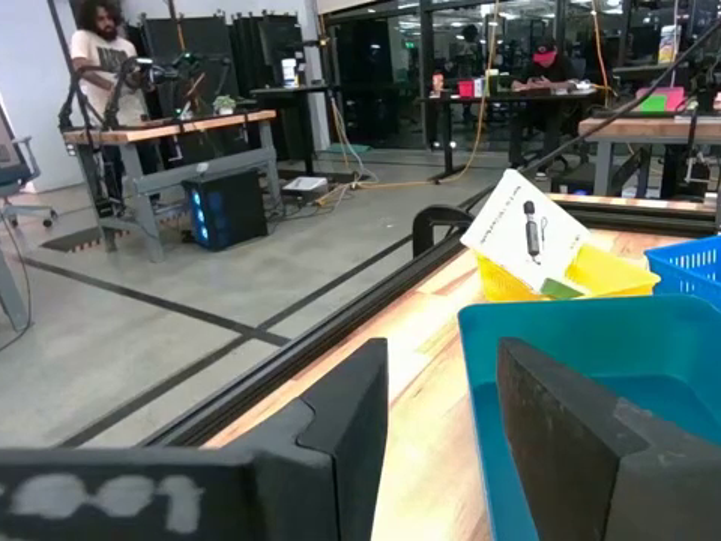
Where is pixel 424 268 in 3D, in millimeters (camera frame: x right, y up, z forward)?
(81, 3, 611)

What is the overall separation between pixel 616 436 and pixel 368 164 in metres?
5.177

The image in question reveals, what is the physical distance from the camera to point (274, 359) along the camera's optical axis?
0.440m

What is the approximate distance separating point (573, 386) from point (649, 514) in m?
0.026

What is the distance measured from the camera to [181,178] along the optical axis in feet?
10.368

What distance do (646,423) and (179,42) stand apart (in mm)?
3628

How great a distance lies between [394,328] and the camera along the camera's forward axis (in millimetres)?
499

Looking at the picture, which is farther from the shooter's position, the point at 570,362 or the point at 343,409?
the point at 570,362

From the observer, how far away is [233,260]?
3.145 m

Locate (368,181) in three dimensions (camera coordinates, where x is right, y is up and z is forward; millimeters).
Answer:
(84, 836, 4586)

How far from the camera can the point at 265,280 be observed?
2.766 m

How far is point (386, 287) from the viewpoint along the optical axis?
1.833 feet

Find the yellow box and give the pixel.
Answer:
(579, 274)

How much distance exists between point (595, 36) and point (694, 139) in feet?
7.131

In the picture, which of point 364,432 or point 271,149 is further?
point 271,149

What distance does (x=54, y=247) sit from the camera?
3695 mm

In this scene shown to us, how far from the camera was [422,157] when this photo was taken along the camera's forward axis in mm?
5052
